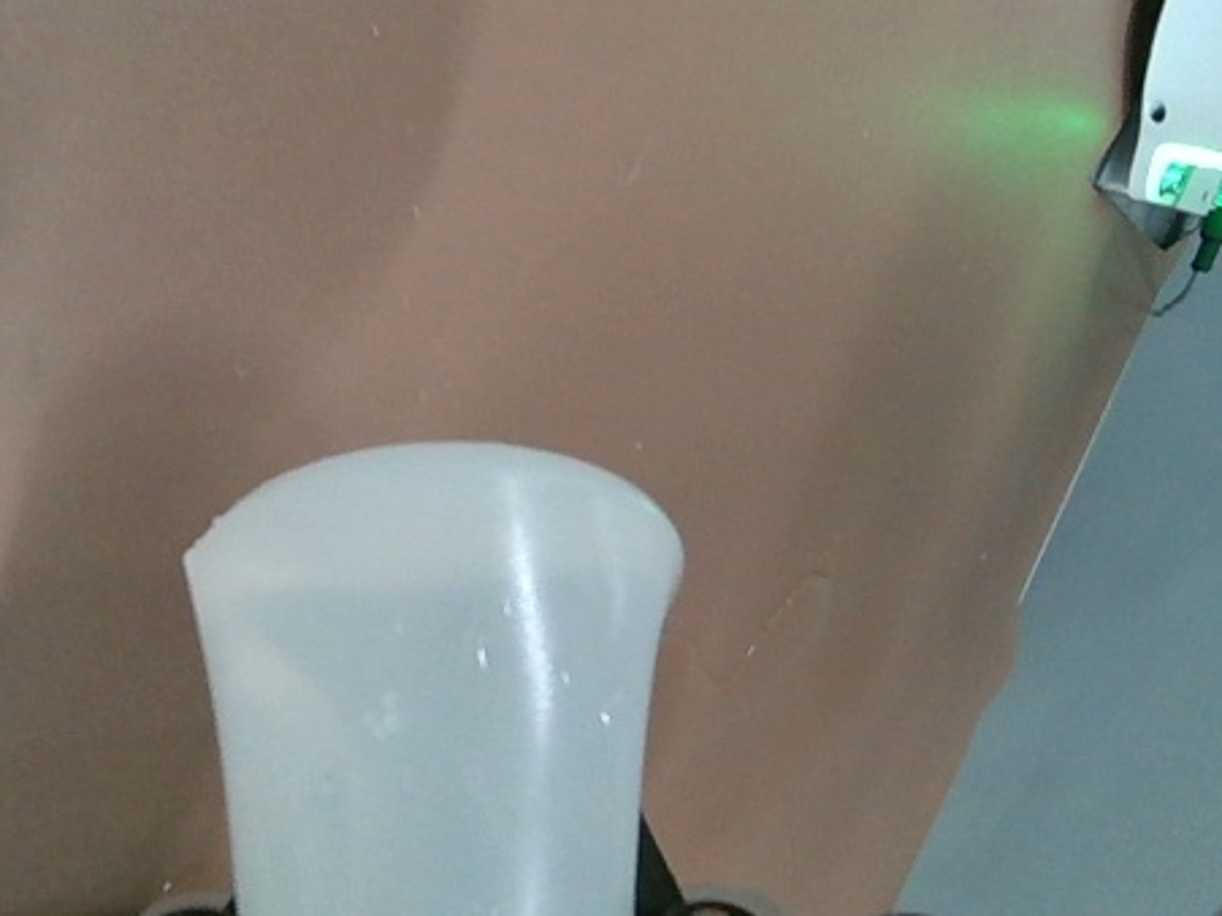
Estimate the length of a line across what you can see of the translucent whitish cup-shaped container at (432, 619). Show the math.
Real span ≈ 5.0 cm
Opposite edges: (226, 768), (640, 768)
Span in pixels = 640 − 226 = 414 px
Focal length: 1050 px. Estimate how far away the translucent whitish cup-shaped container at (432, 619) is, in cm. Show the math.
Depth = focal length × real span ÷ span in pixels = 1050 × 5.0 ÷ 414 = 12.7 cm
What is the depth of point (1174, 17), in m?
0.46
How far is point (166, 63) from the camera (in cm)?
19.0
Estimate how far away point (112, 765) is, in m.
0.24
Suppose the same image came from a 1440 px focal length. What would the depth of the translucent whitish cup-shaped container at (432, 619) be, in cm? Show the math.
Depth = focal length × real span ÷ span in pixels = 1440 × 5.0 ÷ 414 = 17.4 cm
